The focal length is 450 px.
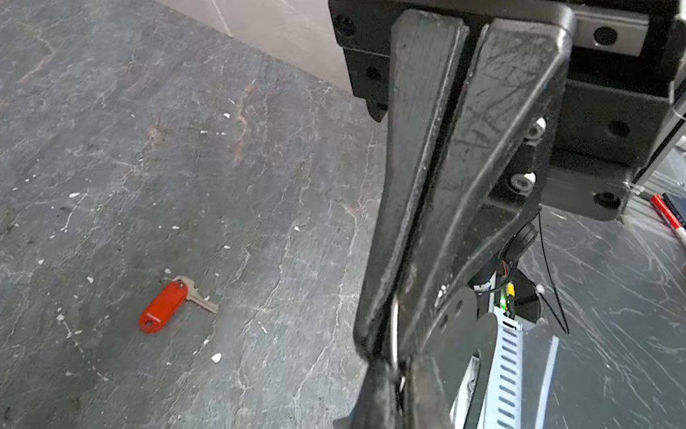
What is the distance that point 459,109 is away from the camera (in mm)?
101

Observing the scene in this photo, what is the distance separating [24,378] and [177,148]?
0.879 feet

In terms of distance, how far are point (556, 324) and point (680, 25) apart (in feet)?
1.654

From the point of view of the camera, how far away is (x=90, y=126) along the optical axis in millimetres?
572

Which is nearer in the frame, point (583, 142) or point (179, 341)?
point (583, 142)

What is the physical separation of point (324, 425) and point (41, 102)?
48.0 centimetres

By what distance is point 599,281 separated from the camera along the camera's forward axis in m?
0.603

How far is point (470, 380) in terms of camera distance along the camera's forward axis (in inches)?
18.43

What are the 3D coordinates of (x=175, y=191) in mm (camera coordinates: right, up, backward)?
(-185, 29, -539)

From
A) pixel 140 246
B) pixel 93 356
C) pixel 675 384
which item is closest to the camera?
pixel 93 356

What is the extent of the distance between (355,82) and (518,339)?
0.440 m

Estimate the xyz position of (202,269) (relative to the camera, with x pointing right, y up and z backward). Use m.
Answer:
(-0.136, -0.046, -0.485)

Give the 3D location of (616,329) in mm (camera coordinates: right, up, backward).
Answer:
(348, -135, -554)

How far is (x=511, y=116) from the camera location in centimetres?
9.6

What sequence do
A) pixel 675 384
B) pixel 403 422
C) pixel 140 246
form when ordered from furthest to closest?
1. pixel 675 384
2. pixel 140 246
3. pixel 403 422

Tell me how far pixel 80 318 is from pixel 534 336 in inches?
17.82

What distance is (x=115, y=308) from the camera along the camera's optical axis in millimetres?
442

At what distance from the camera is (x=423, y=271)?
96 mm

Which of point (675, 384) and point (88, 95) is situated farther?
point (88, 95)

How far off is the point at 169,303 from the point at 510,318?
364mm

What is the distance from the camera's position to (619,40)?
0.107 metres

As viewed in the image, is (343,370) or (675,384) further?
(675,384)

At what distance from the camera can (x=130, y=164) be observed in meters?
0.548
